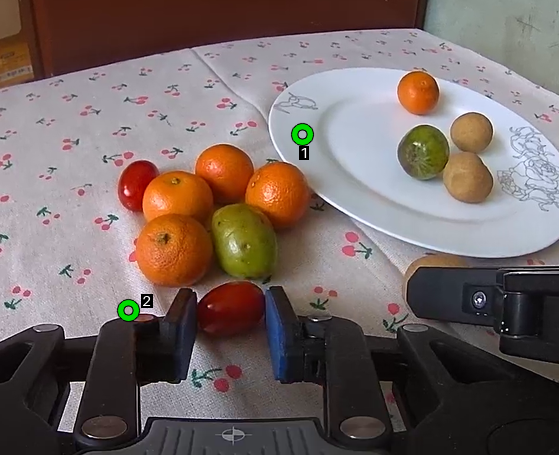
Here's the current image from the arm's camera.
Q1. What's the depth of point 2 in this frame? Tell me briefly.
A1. Around 16.9 cm.

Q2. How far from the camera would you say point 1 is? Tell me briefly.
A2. I'd say 25.5 cm.

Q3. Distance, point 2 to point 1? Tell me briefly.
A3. Just about 14.4 cm.

